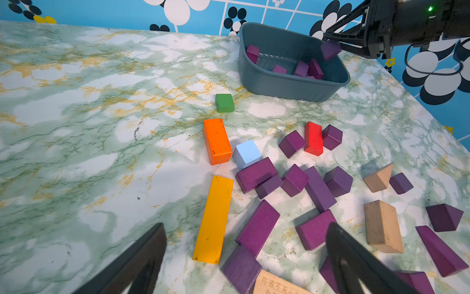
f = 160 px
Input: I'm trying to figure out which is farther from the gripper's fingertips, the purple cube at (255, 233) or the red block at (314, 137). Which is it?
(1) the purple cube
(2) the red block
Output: (2)
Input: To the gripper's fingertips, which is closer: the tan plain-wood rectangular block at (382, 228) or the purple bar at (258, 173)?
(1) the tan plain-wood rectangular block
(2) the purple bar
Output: (2)
